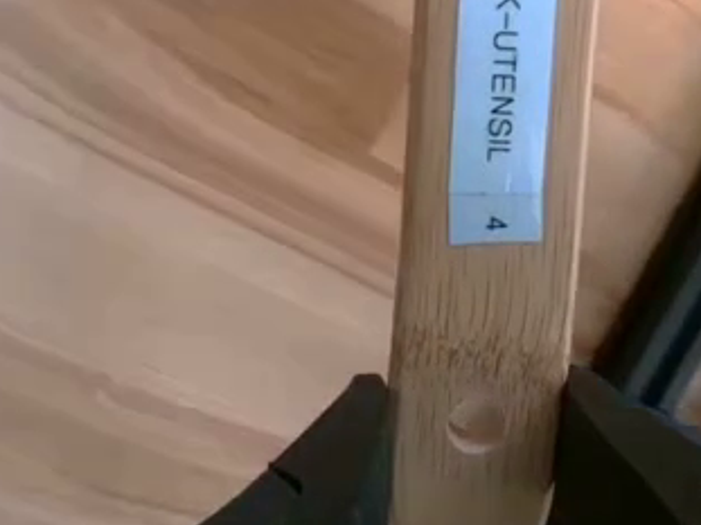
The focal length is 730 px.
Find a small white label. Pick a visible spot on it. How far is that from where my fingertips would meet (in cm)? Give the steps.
Where the fingertips would meet: at (480, 396), depth: about 10.9 cm
Small white label: at (494, 93), depth: about 9.1 cm
Ahead = object depth - fingertip depth = 9.1 - 10.9 = -1.8 cm
Right of the fingertips: about 0.0 cm
Down from the fingertips: about -4.1 cm
Distance = sqrt(ahead^2 + right^2 + down^2) = sqrt((-1.8)^2 + 0.0^2 + (-4.1)^2) = 4.5 cm
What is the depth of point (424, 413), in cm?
9.6
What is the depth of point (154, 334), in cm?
19.0
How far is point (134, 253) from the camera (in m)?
0.185
